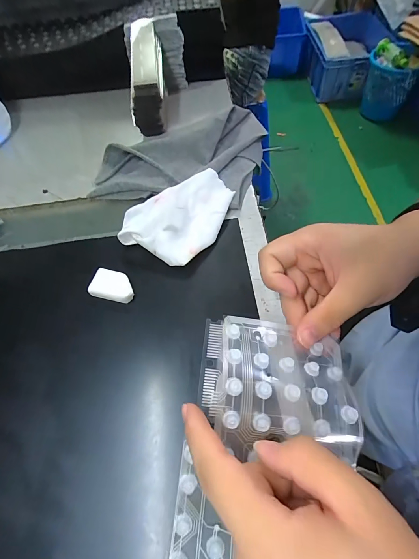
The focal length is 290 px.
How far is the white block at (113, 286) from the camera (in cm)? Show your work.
Endpoints: (88, 285), (134, 296)
Physical span ≈ 4.2 cm
Span in pixels = sqrt((134 - 88)^2 + (296 - 285)^2) = 47 px
Distance from the camera = focal length * physical span / span in pixels = 290 * 4.2 / 47 = 25.9 cm
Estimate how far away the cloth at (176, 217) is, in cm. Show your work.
Endpoints: (123, 245), (229, 189)
Physical span ≈ 12.1 cm
Span in pixels = sqrt((229 - 123)^2 + (245 - 189)^2) = 120 px
Distance from the camera = focal length * physical span / span in pixels = 290 * 12.1 / 120 = 29.2 cm
